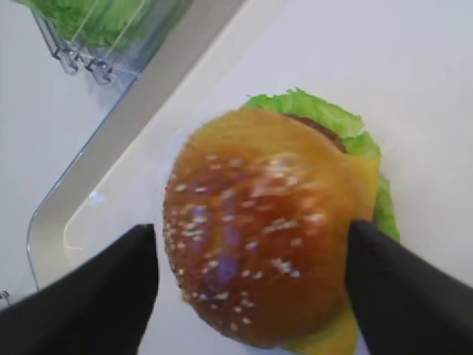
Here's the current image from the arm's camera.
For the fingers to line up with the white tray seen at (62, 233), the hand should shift 153 mm to the left.
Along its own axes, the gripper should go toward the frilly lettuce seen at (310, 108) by 29 mm to the right and 32 mm up.
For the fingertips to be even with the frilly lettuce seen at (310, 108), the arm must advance 79 mm.
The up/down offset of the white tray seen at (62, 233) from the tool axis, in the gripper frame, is 97 mm down.
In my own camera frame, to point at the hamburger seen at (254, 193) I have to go up.
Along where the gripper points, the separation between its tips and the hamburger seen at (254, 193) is 16 mm.
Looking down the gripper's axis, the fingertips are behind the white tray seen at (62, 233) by 190 mm.
